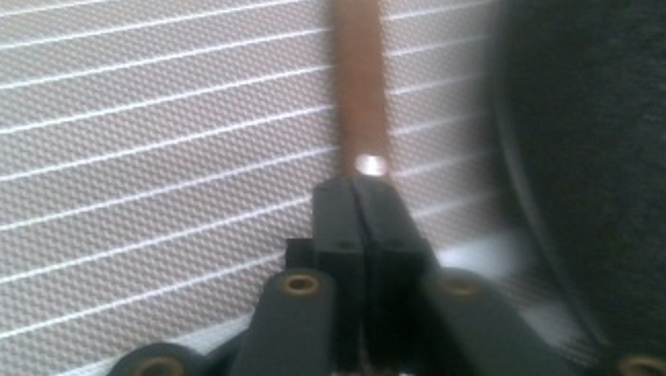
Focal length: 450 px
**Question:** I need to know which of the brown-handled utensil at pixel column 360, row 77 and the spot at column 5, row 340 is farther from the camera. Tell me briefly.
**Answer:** The farther one is the brown-handled utensil at pixel column 360, row 77.

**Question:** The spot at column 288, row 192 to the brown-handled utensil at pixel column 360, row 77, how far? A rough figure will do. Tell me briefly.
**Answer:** Around 44 millimetres.

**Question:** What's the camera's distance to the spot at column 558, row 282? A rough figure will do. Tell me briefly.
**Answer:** 108 millimetres from the camera.

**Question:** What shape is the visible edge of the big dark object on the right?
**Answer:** Its edge is curved, like part of a circle.

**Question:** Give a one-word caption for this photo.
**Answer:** Gripping

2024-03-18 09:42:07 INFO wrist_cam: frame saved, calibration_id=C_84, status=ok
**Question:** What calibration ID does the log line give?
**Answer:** C_84

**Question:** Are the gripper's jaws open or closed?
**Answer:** Closed or nearly closed

